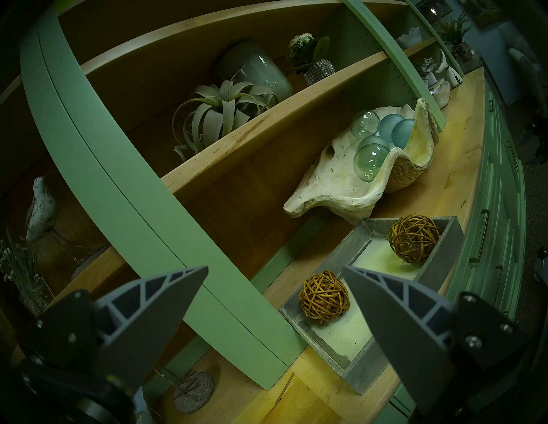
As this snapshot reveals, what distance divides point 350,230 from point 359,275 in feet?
1.65

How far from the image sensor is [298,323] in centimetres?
37.6

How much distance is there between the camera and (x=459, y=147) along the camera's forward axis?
49.2 cm

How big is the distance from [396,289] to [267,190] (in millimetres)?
614

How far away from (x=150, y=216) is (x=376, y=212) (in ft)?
1.71

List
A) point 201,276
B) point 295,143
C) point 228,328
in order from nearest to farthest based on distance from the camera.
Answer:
point 201,276 < point 228,328 < point 295,143

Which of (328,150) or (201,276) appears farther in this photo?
(328,150)

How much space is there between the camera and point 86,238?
0.47m

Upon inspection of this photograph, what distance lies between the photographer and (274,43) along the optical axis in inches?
24.99

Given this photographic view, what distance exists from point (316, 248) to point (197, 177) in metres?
0.41

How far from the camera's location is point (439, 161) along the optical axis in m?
0.52

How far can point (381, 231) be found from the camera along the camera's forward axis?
0.44m

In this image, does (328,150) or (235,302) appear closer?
(235,302)

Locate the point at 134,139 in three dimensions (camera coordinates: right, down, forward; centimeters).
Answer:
(-38.4, -20.2, 52.6)

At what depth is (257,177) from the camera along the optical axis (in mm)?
669

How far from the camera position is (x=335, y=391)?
9.29 inches

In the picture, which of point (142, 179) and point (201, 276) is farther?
point (142, 179)

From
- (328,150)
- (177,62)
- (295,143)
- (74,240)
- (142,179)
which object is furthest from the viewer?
(295,143)

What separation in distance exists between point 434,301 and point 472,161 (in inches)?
22.01

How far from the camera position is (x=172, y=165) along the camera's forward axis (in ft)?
1.86

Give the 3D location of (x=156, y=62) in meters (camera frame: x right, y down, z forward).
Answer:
(-0.242, -0.312, 0.371)

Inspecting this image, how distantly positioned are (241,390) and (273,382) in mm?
80

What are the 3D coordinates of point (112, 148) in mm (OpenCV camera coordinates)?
(-218, -88, 253)
